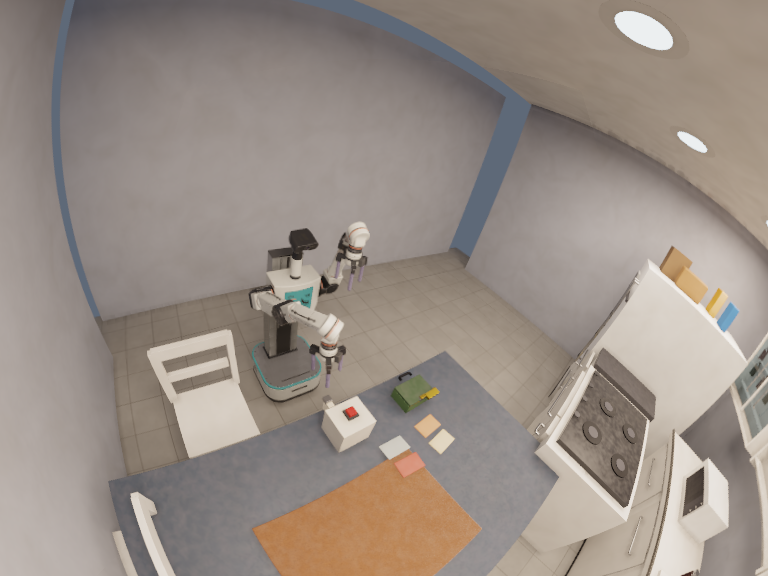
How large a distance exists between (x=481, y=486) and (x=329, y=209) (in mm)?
2977

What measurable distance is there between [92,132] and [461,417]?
3335 millimetres

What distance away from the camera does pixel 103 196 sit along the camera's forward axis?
1.519m

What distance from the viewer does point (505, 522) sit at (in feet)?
3.445

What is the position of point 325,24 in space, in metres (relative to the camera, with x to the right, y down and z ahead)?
(-0.517, -2.330, 1.797)

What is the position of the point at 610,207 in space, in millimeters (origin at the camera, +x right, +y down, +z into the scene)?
(2927, -1040, 2875)

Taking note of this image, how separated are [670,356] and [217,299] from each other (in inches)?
183.84

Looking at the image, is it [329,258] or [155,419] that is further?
[329,258]

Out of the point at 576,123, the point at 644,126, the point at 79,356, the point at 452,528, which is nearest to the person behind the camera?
the point at 452,528

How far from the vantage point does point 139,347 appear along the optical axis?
6.578 feet

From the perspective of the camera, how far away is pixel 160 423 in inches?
62.54

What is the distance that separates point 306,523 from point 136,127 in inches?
109.54

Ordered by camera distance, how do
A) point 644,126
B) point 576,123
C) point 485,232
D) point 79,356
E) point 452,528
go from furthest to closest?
point 485,232, point 576,123, point 644,126, point 79,356, point 452,528

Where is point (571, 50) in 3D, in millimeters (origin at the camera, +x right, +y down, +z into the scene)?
(1181, -1496, 1125)

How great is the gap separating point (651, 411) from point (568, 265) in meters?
2.341

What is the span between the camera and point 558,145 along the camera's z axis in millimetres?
3209

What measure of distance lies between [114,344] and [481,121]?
5384 mm

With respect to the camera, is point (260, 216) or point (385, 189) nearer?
point (260, 216)

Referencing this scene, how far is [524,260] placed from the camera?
13.291ft

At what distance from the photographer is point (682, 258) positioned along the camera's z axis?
183.8cm

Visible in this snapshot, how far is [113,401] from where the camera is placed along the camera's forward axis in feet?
4.850

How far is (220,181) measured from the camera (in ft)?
7.258

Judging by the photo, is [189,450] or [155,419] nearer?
[189,450]
